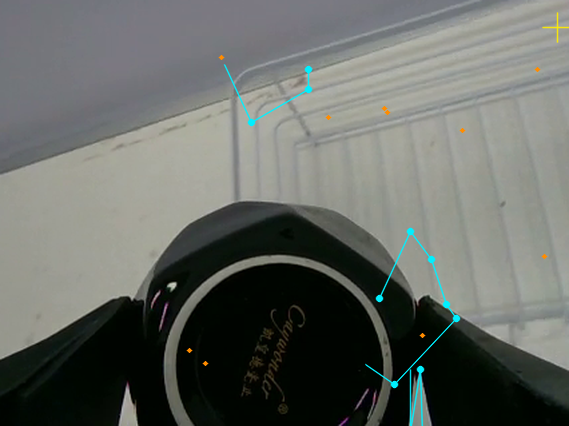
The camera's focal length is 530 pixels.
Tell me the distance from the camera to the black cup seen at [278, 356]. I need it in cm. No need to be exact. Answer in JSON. {"answer_cm": 11}
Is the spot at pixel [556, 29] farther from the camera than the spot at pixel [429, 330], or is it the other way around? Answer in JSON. {"answer": "spot at pixel [556, 29]"}
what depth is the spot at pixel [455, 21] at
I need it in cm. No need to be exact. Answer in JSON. {"answer_cm": 51}
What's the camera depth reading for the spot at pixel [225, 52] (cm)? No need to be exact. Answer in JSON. {"answer_cm": 56}
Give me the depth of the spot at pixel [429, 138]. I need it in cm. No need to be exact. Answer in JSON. {"answer_cm": 48}
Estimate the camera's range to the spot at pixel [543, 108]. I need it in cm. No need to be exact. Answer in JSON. {"answer_cm": 45}
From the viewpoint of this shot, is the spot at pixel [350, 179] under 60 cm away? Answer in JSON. {"answer": true}
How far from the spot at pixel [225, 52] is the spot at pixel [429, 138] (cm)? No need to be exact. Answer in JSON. {"answer_cm": 23}
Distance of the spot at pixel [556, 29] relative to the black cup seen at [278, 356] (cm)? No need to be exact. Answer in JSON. {"answer_cm": 48}
